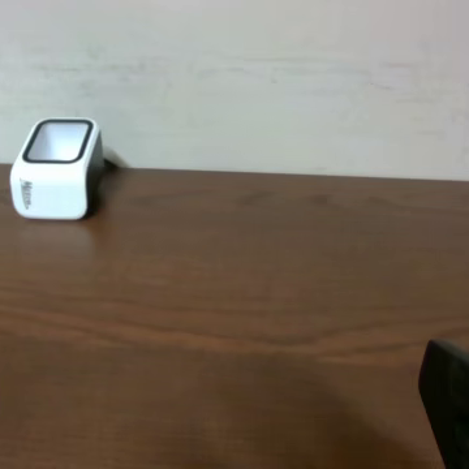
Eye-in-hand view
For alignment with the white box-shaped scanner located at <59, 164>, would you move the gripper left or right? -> left
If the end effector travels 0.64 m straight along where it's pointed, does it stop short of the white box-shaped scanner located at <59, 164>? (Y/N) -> N
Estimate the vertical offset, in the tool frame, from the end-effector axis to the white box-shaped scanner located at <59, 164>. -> down by 0.055 m
